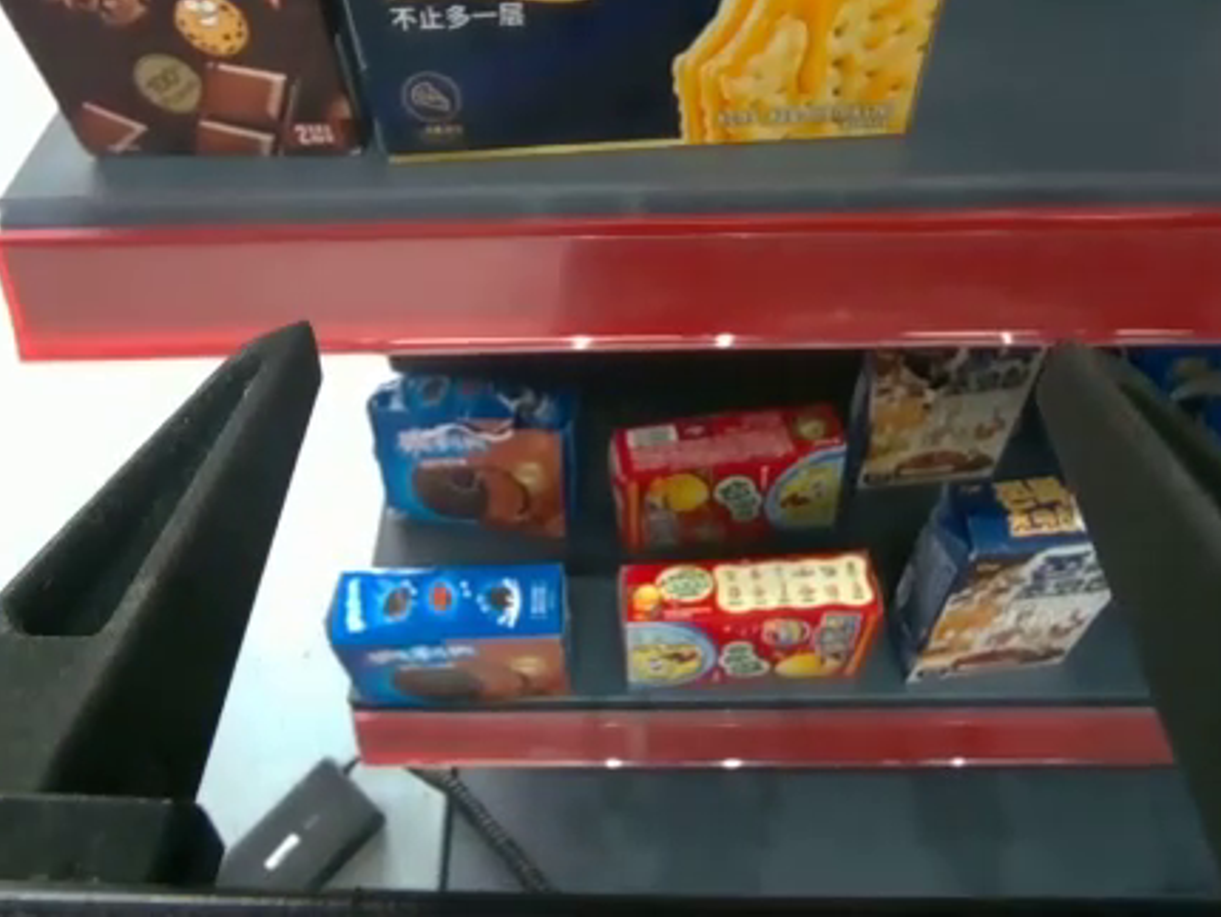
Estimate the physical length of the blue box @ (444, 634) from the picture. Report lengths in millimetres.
roughly 123 millimeters

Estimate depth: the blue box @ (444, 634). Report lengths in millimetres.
roughly 481 millimeters

